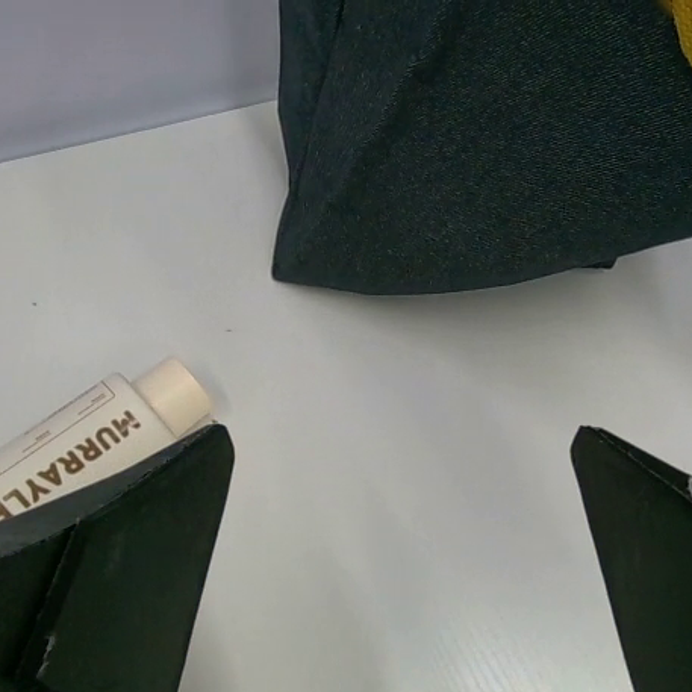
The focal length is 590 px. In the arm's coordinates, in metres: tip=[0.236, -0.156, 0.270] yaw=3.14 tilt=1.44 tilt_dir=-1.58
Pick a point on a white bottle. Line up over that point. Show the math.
White bottle: pixel (120, 423)
Going straight down, the gripper lands at: (382, 625)
Offset right in the image ≈ -0.163 m
Offset up in the image ≈ 0.099 m
Image right, in the arm's axes = (cos(yaw), sin(yaw)) = (cos(3.14), sin(3.14)) = (-1.000, 0.002)
Image up, in the arm's axes = (-sin(yaw), cos(yaw)) = (-0.002, -1.000)
Move = offset right × image right + offset up × image up = -0.163 × (-1.000, 0.002) + 0.099 × (-0.002, -1.000) = (0.163, -0.099) m
Target = tip + move = (0.236, -0.156) + (0.163, -0.099) = (0.399, -0.255) m
Length of the move = √(0.163² + (-0.099)²) = 0.191 m
Lined up to begin with (within 0.02 m)? 0.191 ≥ 0.02, so no
